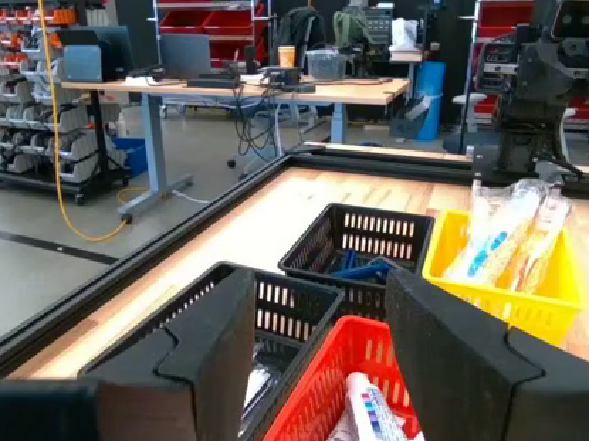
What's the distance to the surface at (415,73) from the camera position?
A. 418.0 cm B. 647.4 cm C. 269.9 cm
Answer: A.
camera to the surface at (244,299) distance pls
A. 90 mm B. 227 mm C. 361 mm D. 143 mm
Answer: A.
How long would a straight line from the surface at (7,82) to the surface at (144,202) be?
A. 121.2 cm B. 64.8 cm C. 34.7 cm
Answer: A.
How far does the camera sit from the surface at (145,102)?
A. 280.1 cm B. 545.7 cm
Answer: A.
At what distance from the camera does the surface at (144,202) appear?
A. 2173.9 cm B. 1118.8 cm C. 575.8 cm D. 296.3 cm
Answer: D.
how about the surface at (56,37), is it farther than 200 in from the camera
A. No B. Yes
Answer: A.
